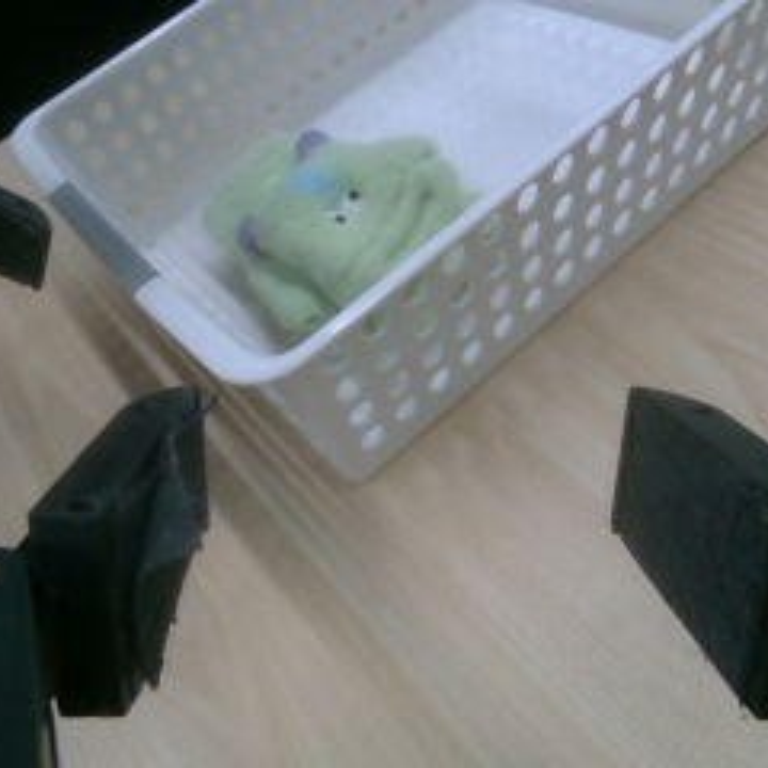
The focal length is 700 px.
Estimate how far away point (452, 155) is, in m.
0.33
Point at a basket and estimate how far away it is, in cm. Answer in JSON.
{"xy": [475, 68], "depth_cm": 36.3}
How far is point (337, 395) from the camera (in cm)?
20.2
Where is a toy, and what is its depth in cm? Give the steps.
Location: (328, 206)
Edge pixels: (244, 272), (411, 138)
Size in pixels = √((411 − 244)² + (272 − 138)²) = 214 px
Real size ≈ 8.4 cm
Distance from the camera = focal length × real size / size in pixels = 700 × 8.4 / 214 = 27.5 cm
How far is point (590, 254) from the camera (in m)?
0.25
